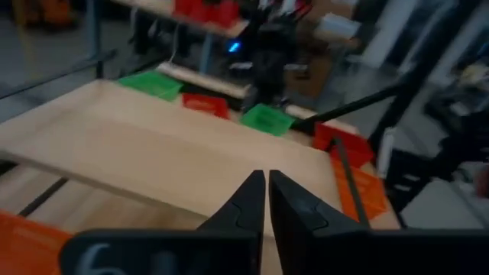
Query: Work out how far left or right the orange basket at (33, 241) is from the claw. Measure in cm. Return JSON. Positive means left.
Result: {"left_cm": 27.0}
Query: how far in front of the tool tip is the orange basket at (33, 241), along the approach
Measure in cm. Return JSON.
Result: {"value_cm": 14.0}
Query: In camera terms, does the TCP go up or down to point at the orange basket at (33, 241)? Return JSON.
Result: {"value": "down"}
